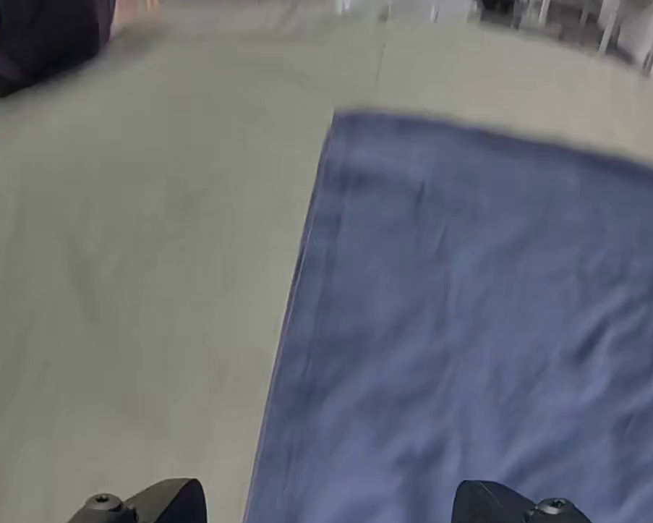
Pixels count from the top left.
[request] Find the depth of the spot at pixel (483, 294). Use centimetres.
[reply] 30
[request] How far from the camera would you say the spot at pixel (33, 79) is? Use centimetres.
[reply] 61
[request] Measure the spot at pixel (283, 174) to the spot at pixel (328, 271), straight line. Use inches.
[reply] 6
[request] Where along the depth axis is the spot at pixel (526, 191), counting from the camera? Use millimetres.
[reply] 399
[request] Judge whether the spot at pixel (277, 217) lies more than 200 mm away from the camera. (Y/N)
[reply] Y
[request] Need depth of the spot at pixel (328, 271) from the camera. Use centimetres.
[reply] 31
